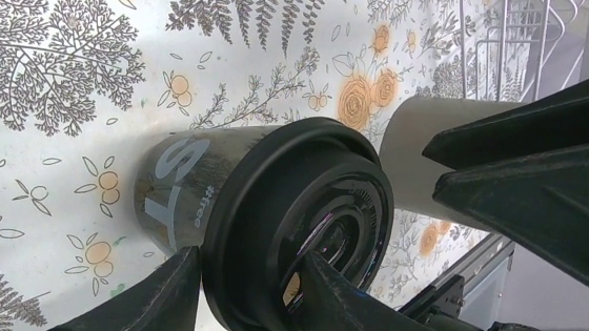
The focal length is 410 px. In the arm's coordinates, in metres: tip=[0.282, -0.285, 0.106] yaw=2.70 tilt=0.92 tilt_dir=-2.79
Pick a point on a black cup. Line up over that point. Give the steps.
Black cup: at (264, 194)
Spot straight below the gripper: (181, 229)
Error right in the picture: about -0.003 m
Error up in the picture: about 0.026 m
Picture right, in the arm's axes = (cos(yaw), sin(yaw)) = (cos(2.70), sin(2.70)) = (-0.904, 0.427)
Picture up, in the arm's axes = (-sin(yaw), cos(yaw)) = (-0.427, -0.904)
Move = error right * picture right + error up * picture up = -0.003 * (-0.904, 0.427) + 0.026 * (-0.427, -0.904) = (-0.008, -0.025) m
Goal = tip + move = (0.282, -0.285) + (-0.008, -0.025) = (0.274, -0.310) m
Length of the move = sqrt((-0.008)^2 + (-0.025)^2) = 0.026 m
Lined up before the move (within 0.02 m)? 0.026 >= 0.02, so no
